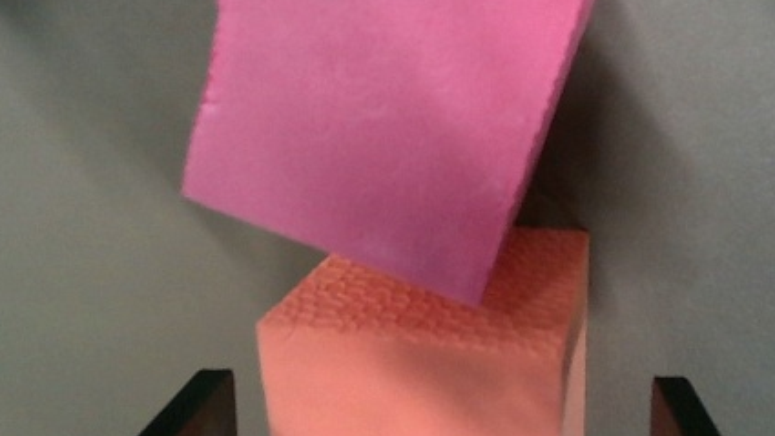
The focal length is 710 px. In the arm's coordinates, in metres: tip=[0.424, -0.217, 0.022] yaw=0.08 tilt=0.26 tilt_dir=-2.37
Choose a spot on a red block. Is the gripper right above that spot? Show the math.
Red block: pixel (383, 128)
Going straight down, the gripper lands at: (444, 411)
Gap right in the picture ≈ 0.001 m
Gap up in the picture ≈ 0.074 m
Picture right, in the arm's axes = (cos(yaw), sin(yaw)) = (cos(0.08), sin(0.08)) = (0.997, 0.080)
Picture up, in the arm's axes = (-sin(yaw), cos(yaw)) = (-0.080, 0.997)
Move = gap right × picture right + gap up × picture up = 0.001 × (0.997, 0.080) + 0.074 × (-0.080, 0.997) = (-0.005, 0.074) m
New position = tip + move = (0.424, -0.217) + (-0.005, 0.074) = (0.419, -0.143) m
Distance to move = √((-0.005)² + 0.074²) = 0.074 m
Lined up (within 0.02 m)? 0.074 ≥ 0.02, so no
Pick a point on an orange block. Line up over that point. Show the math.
Orange block: pixel (429, 420)
Going straight down, the gripper lands at: (444, 411)
Gap right in the picture ≈ 0.006 m (as if seen from straight overhead; perspective puts the point's pixel left of the landing spot)
Gap up in the picture ≈ 0.020 m
Picture right, in the arm's axes = (cos(yaw), sin(yaw)) = (cos(0.08), sin(0.08)) = (0.997, 0.080)
Picture up, in the arm's axes = (-sin(yaw), cos(yaw)) = (-0.080, 0.997)
Move = gap right × picture right + gap up × picture up = 0.006 × (0.997, 0.080) + 0.020 × (-0.080, 0.997) = (0.004, 0.020) m
New position = tip + move = (0.424, -0.217) + (0.004, 0.020) = (0.428, -0.197) m
Distance to move = √(0.004² + 0.020²) = 0.02040 m
Lined up before moving (within 0.02 m)? 0.02040 ≥ 0.02, so no
